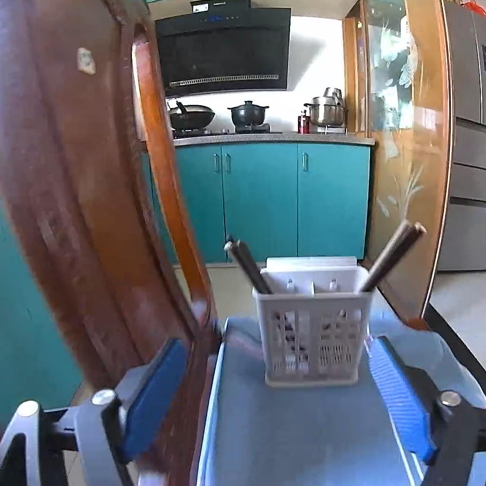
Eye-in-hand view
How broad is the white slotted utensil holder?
13.4 centimeters
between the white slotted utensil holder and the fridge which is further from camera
The fridge
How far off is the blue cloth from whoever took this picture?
27.6 centimeters
